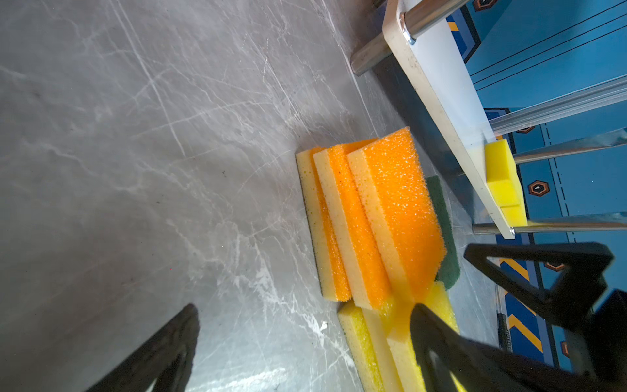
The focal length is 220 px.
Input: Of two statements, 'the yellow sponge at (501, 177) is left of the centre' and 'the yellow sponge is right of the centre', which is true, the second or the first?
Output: the second
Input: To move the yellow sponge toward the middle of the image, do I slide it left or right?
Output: left
